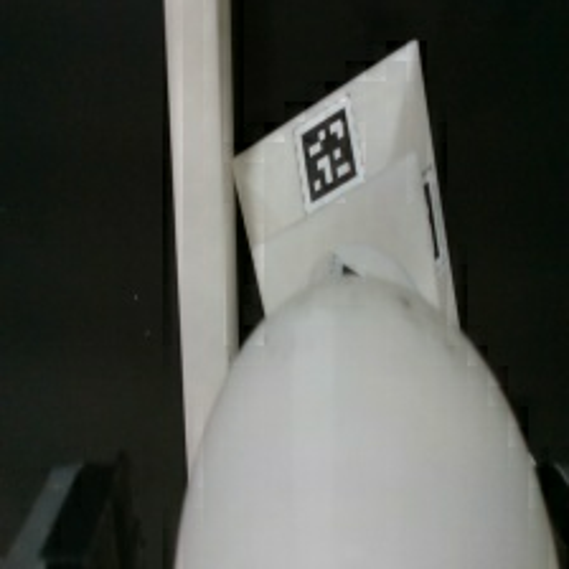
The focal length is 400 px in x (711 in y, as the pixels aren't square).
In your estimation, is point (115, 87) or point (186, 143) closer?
point (186, 143)

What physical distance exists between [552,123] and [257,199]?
0.136 metres

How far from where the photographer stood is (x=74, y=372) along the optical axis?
0.702 feet

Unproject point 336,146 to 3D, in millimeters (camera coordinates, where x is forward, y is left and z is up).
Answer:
(183, -22, 34)

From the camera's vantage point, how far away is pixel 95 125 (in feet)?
0.632

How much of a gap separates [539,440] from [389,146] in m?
0.120

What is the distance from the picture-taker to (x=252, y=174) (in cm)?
18.7

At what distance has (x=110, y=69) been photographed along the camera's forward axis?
0.617ft

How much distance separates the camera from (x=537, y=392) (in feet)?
0.671

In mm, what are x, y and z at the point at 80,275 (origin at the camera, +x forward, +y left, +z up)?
(205, 106, 1)

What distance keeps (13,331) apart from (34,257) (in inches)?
1.08

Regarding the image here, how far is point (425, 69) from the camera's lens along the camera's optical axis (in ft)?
0.597

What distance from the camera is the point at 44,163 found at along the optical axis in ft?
0.645

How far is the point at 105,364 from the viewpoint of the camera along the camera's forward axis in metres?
0.212

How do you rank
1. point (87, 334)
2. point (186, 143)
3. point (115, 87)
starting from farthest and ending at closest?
point (87, 334)
point (115, 87)
point (186, 143)

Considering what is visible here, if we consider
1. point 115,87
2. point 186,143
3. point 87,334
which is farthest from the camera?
point 87,334

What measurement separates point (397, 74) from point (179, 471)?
160 millimetres

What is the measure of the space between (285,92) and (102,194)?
94 mm

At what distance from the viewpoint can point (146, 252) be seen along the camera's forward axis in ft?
0.662

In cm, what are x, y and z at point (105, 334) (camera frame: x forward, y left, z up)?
(21.0, 9.5, -1.6)

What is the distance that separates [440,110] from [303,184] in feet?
0.215

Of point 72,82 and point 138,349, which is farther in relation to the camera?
point 138,349

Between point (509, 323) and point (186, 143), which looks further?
point (509, 323)
